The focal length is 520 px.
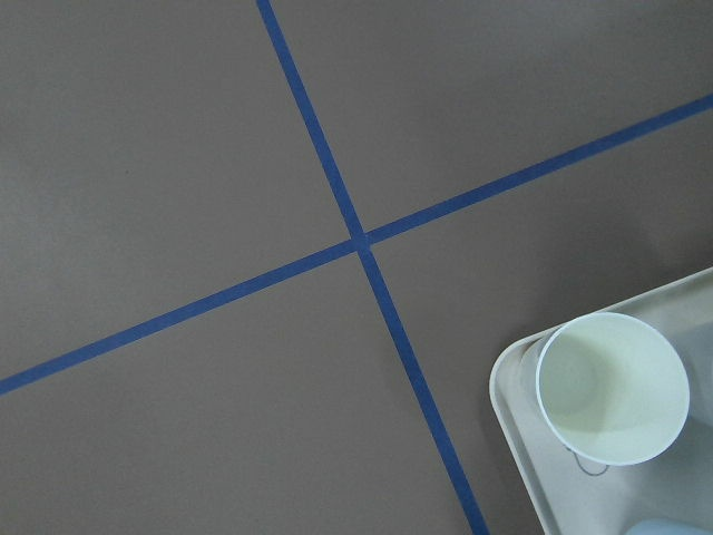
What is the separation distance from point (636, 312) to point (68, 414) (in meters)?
0.397

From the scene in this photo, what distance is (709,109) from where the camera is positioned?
369mm

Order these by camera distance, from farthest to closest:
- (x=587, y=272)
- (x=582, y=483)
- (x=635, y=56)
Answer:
(x=635, y=56), (x=587, y=272), (x=582, y=483)

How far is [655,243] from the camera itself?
1.170 feet

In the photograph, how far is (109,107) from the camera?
39.7cm

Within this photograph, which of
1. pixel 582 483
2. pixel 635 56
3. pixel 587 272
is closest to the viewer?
pixel 582 483

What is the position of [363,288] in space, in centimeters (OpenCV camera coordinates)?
(0.5, 1.2, 36.4)

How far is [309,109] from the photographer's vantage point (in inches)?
15.25

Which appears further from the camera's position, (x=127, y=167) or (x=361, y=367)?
(x=127, y=167)

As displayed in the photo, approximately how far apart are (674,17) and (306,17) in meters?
0.275

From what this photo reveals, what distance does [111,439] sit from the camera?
0.357m

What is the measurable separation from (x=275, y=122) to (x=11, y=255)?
22.0cm

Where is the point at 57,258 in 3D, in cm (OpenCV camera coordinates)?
(-22.0, -0.9, 38.0)

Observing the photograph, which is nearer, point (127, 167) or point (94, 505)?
point (94, 505)

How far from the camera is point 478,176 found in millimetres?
372

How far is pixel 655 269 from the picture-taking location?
0.354 metres

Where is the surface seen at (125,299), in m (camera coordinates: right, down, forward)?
(-0.167, 0.021, 0.373)

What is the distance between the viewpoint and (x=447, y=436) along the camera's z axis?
344 millimetres

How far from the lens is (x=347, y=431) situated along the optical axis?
0.349 metres

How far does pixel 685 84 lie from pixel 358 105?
23.8cm

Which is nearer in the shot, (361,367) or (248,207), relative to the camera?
(361,367)

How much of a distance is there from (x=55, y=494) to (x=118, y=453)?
0.169ft

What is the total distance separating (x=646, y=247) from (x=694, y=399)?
10.4cm
